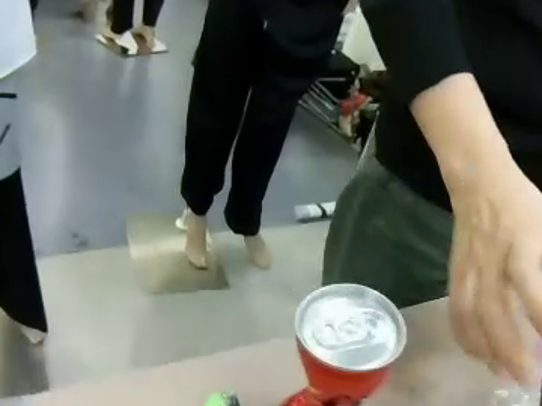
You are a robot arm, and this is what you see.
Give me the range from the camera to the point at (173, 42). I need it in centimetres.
320.2 cm
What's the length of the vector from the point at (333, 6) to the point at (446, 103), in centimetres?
91.4 cm
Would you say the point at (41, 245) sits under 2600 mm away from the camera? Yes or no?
yes
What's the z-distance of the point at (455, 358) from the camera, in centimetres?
41.7 cm
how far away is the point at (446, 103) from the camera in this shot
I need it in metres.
0.380 m
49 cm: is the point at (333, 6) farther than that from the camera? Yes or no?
yes
